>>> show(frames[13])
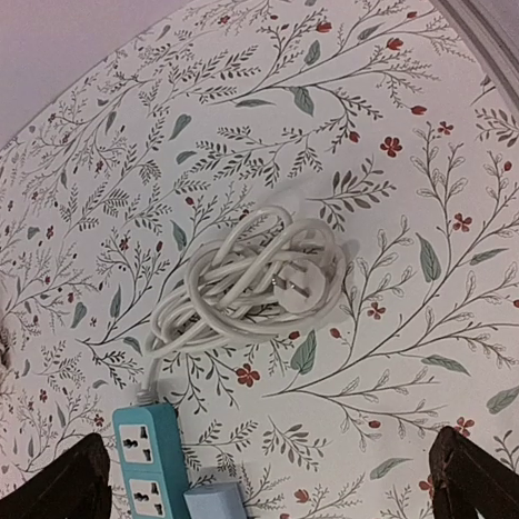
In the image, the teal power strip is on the left.
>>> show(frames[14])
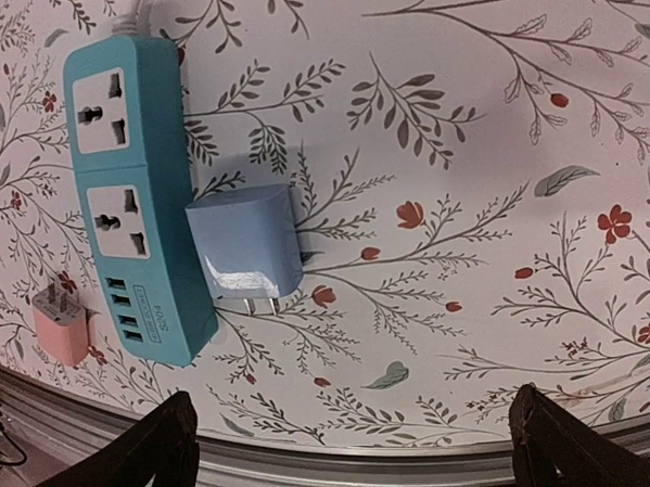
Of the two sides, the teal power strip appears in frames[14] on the left.
